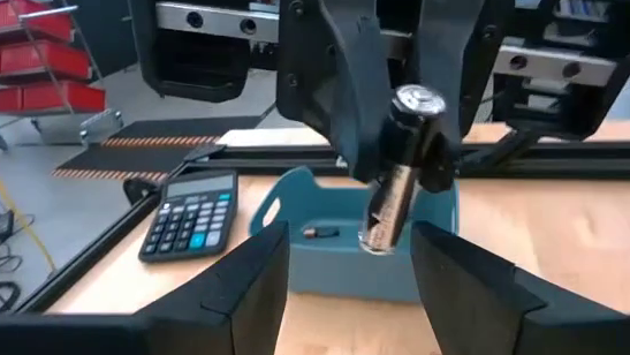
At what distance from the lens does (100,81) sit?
4.114 m

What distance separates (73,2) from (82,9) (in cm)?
12.2

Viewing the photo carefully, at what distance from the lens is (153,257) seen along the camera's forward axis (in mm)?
478

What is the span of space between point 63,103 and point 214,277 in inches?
163.47

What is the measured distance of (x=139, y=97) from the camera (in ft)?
15.829

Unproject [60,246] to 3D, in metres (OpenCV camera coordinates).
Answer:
(-1.508, 0.406, 2.236)

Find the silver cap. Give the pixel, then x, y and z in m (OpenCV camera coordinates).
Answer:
(404, 142), at (0.019, -0.008, 0.080)

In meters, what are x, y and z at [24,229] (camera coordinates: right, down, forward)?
(-1.906, 0.344, 2.480)

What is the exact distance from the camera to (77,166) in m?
3.255

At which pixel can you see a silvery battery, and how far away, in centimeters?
(393, 179), 8.6 centimeters

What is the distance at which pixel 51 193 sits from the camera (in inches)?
114.22

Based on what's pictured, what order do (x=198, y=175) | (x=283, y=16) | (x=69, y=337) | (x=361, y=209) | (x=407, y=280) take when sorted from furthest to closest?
(x=198, y=175) → (x=361, y=209) → (x=407, y=280) → (x=283, y=16) → (x=69, y=337)

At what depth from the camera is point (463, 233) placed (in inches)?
16.92

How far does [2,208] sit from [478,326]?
137.36 inches

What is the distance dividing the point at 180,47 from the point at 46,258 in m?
2.498

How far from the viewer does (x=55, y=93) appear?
3450 mm

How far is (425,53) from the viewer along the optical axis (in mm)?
98

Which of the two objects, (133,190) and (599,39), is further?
(133,190)

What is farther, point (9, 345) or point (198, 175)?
point (198, 175)
